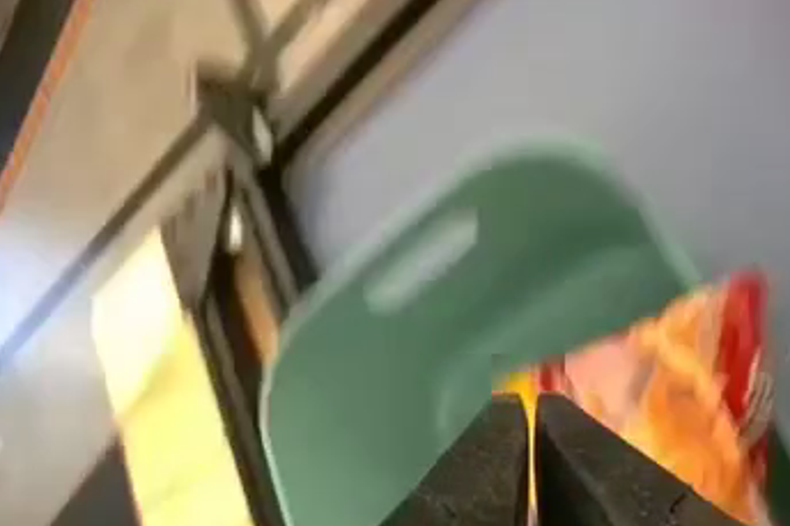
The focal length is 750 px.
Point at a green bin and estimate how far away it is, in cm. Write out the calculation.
Position in the image: (409, 313)
Edge pixels: (269, 465), (625, 189)
Size in pixels = sqrt((625 - 269)^2 + (465 - 189)^2) = 450 px
True size ≈ 14.3 cm
Depth = focal length * true size / size in pixels = 750 * 14.3 / 450 = 23.8 cm
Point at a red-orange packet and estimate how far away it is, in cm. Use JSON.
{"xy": [674, 393], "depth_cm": 17.9}
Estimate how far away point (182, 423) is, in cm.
40.5
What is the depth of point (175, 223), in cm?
39.1
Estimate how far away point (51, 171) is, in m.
2.330
